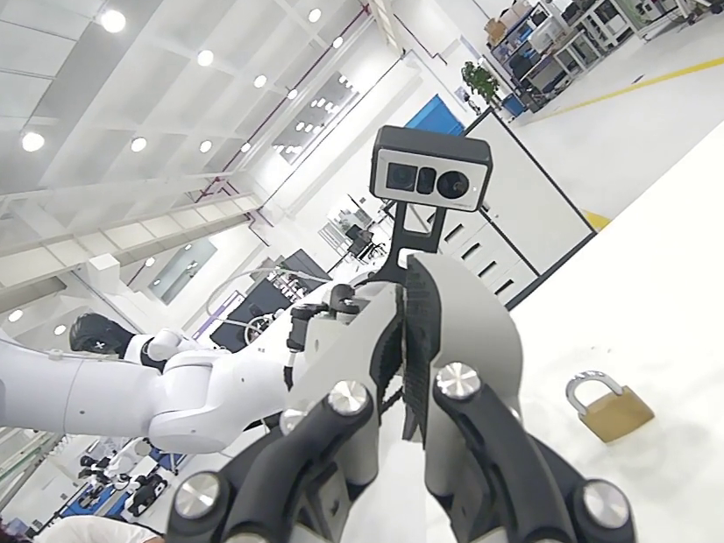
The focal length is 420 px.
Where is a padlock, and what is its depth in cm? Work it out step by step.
Position in the image: (620, 411)
Endpoints: (585, 425), (623, 387)
Size in the image = √((623 - 585)² + (425 - 387)²) = 54 px
True size ≈ 4.2 cm
Distance from the camera = focal length × true size / size in the image = 420 × 4.2 / 54 = 32.7 cm
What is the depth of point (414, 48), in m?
6.140
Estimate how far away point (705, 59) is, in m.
3.050
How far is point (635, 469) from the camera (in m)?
0.284
